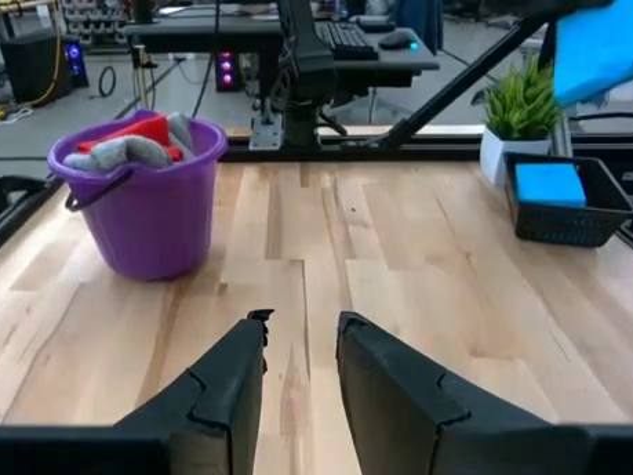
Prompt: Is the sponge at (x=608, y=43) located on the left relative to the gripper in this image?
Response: no

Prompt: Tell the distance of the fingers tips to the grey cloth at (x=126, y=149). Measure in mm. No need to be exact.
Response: 283

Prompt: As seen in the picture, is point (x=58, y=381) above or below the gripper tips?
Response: below

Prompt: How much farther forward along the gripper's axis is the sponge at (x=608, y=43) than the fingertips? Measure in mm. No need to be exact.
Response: 245

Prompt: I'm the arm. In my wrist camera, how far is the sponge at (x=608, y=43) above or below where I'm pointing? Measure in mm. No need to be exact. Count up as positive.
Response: +87

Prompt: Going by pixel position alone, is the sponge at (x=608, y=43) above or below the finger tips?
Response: above

